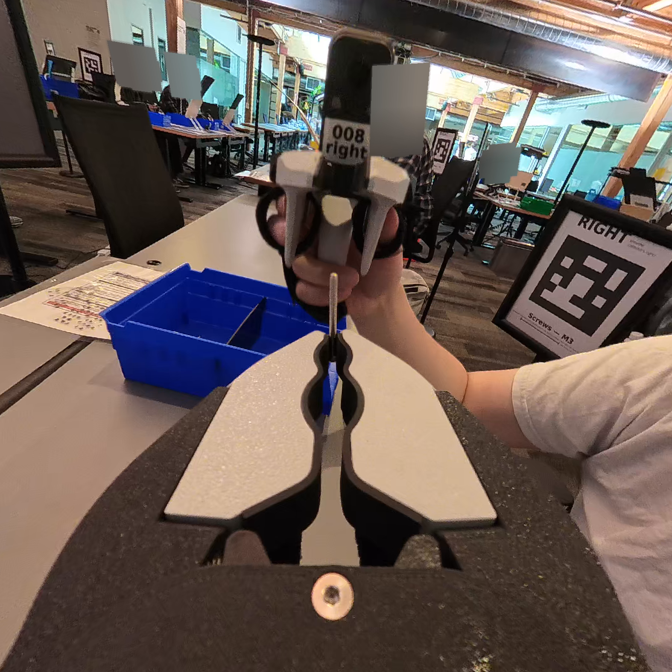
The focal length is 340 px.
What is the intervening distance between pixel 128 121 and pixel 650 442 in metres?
1.55

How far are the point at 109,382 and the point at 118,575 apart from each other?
1.581ft

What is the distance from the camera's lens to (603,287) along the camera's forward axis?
0.67m

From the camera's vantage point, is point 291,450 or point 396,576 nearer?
point 396,576

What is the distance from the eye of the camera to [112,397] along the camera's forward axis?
1.419 feet

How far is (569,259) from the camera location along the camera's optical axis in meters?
0.72

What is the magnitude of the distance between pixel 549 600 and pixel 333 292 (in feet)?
0.39

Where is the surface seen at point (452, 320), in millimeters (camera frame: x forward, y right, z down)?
(2719, 922, -107)

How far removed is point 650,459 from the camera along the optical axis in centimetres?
30.6

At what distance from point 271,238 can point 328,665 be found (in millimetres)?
217

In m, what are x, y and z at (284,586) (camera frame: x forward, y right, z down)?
(0.048, -0.007, 0.037)

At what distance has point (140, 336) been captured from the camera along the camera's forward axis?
1.359 ft

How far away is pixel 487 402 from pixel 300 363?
1.221ft

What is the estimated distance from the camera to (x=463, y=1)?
4512 mm

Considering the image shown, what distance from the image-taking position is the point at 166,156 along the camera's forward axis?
4.16 meters

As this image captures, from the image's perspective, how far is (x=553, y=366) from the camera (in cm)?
38.1

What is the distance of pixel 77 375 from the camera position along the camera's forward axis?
1.488 feet

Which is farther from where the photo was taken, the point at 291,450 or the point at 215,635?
the point at 291,450

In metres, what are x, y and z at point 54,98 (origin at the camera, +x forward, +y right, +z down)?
(0.944, -0.737, -0.618)
